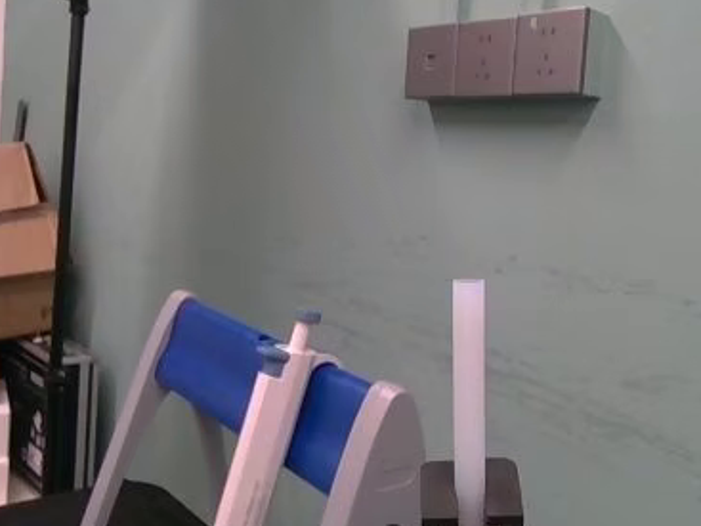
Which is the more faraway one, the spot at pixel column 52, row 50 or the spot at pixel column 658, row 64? the spot at pixel column 52, row 50
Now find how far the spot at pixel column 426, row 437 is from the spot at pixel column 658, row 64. ~51.7 centimeters
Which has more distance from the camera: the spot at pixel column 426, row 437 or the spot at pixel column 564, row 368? the spot at pixel column 426, row 437
